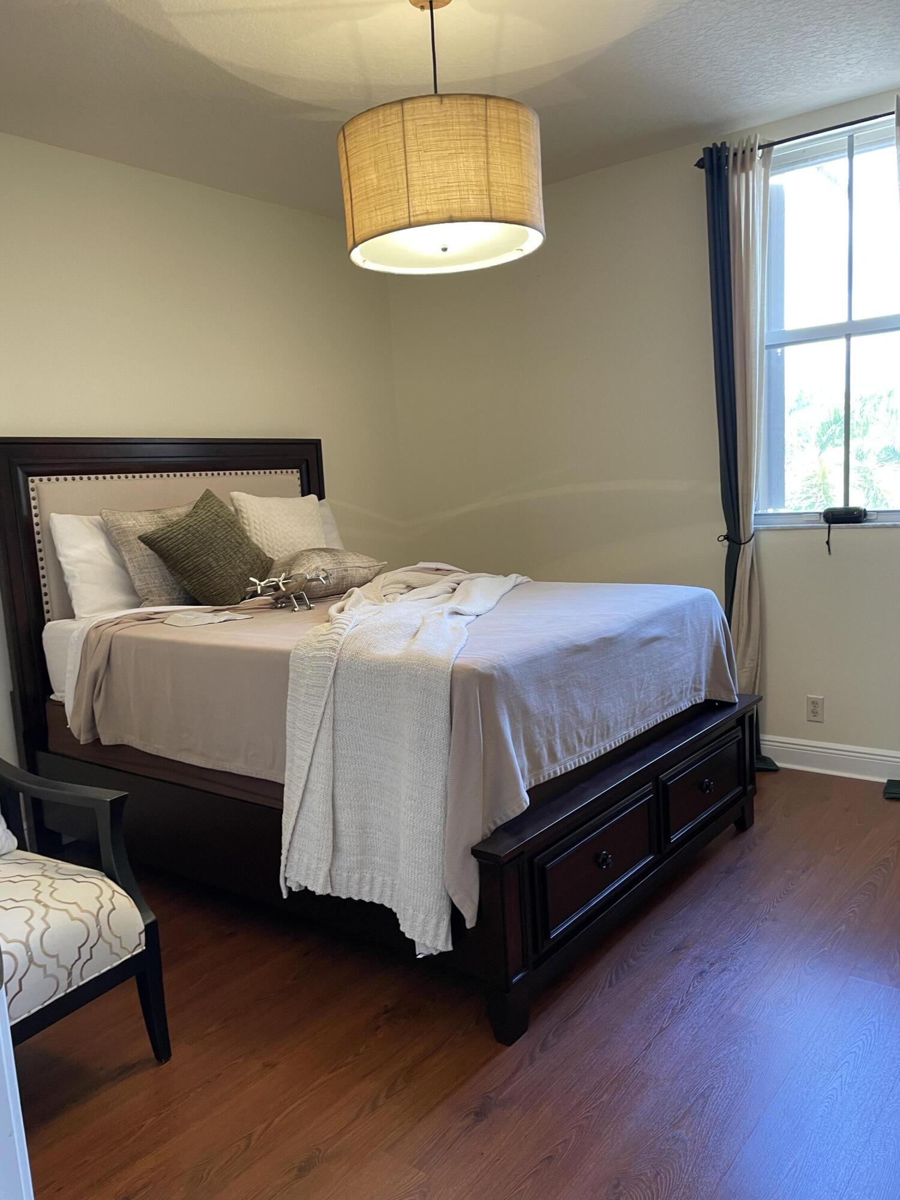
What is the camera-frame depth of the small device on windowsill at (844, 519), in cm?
376.7
